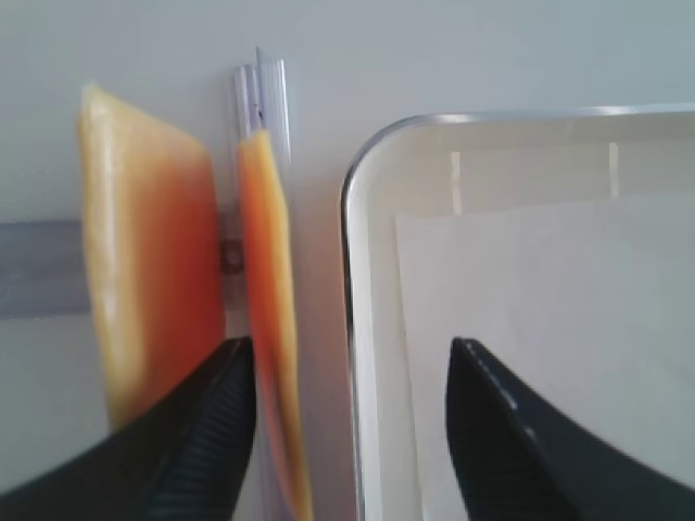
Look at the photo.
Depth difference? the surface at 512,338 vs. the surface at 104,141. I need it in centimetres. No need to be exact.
11
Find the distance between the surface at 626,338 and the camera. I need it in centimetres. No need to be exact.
21
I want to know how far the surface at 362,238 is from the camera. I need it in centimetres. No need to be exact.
20
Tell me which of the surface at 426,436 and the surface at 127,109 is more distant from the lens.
surface at 426,436
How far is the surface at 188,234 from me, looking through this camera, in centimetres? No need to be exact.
14
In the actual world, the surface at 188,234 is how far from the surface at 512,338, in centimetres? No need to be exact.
13
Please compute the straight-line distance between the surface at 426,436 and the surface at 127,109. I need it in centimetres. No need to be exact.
16
